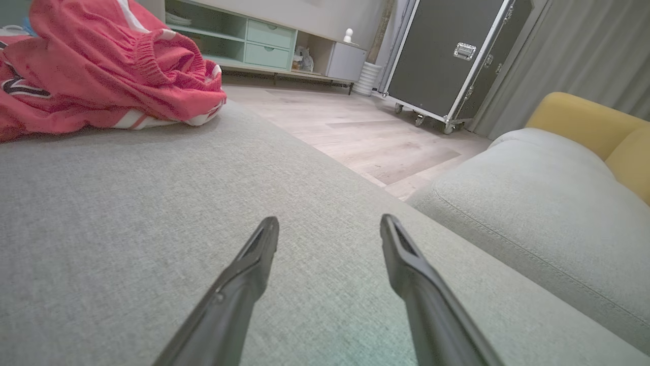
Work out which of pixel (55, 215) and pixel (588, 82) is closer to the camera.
Pixel (55, 215) is nearer the lens.
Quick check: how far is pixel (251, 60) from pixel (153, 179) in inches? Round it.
I'd say 80 inches.
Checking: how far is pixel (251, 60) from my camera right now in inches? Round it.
73 inches from the camera.
